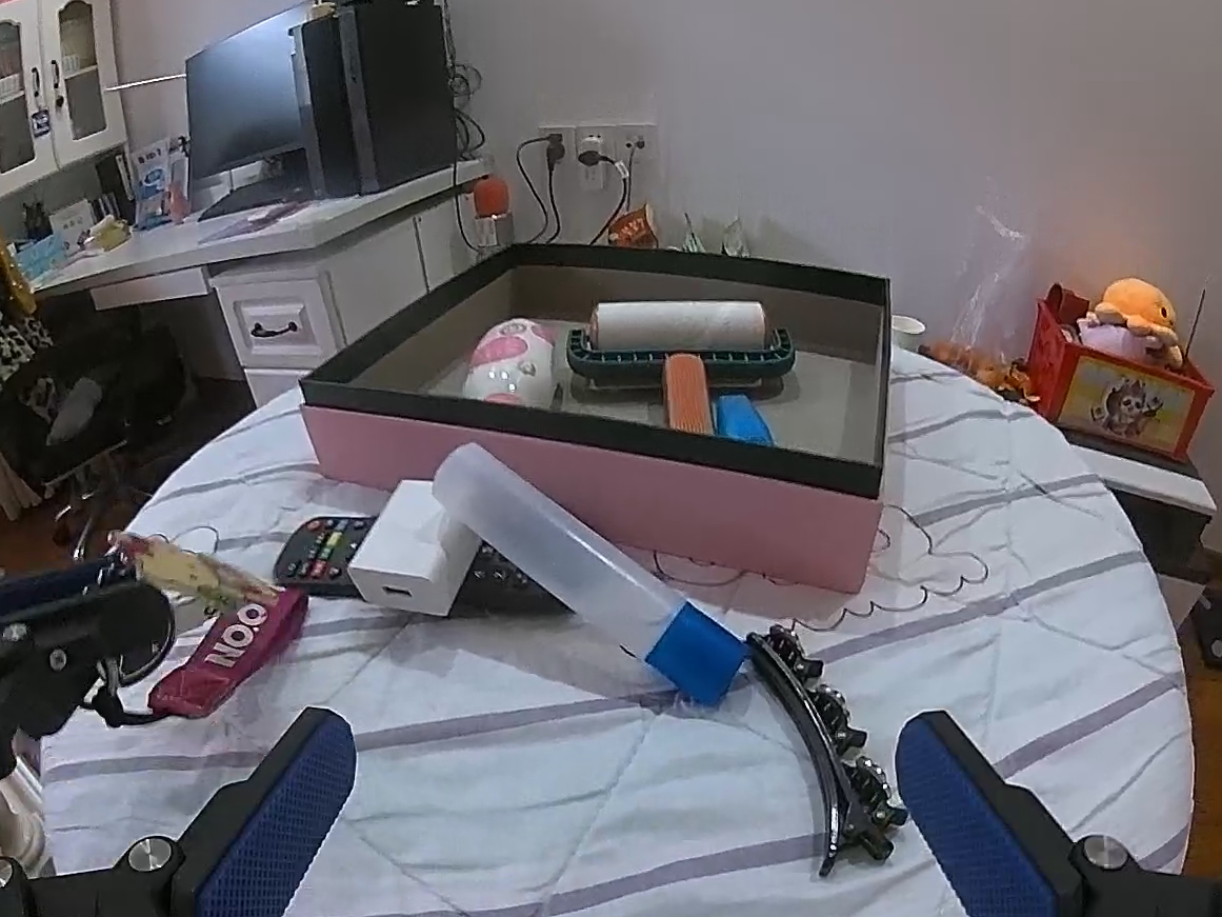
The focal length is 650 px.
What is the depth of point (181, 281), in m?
0.96
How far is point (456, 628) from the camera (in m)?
0.24
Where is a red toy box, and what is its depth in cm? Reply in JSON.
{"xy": [1149, 407], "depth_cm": 80.6}
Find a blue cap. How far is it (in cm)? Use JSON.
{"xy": [699, 655], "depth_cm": 20.4}
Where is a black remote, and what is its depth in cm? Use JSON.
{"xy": [319, 550], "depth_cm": 27.0}
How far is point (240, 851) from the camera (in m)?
0.07
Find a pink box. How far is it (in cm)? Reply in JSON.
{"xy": [793, 512], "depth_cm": 23.4}
